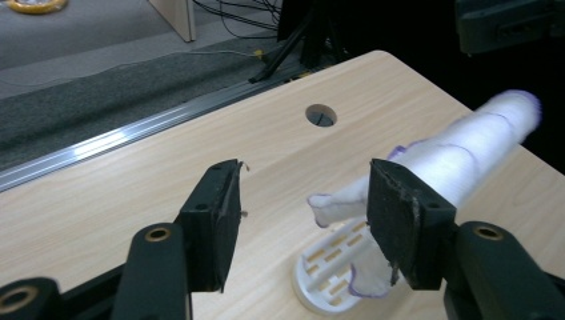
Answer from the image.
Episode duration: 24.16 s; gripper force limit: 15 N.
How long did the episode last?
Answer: The episode lasted 24.16 s.
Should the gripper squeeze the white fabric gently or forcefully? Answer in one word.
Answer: Gently
Check whether the distance from the camera to the point at (21, 272) is below 18 cm. Format: JSON
Answer: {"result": false}
Which is at less depth: the slotted basket at (327, 276) or the point at (167, 114)? Format: JSON
Answer: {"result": "slotted basket at (327, 276)"}
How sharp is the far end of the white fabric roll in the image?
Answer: Slightly blurred
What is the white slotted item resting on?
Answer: It is resting on the light wooden table.
Give me the depth of the cloth at (460, 156). Report lengths in cm. Round it. Format: JSON
Answer: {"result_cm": 14}
Assess if the point at (195, 220) is at a larger distance from the camera than the point at (27, 68). Format: JSON
Answer: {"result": false}
